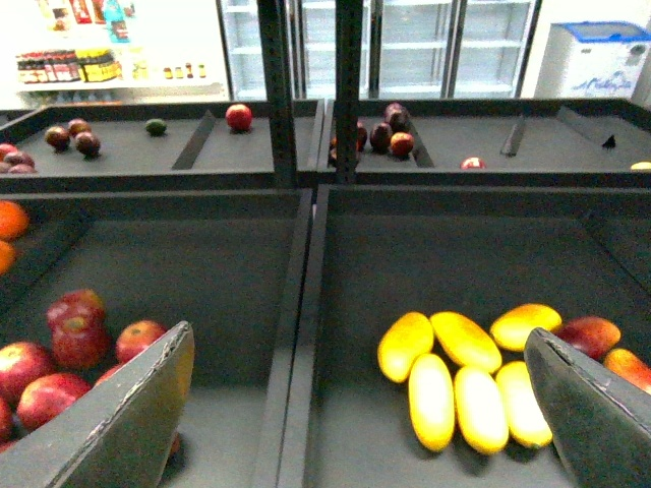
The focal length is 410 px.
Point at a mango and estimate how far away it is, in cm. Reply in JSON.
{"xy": [432, 402], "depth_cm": 48.1}
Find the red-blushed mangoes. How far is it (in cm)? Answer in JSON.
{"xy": [590, 337], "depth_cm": 56.4}
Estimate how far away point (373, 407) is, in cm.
53.6
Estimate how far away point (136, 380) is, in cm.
7.6
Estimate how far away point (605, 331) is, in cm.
56.7
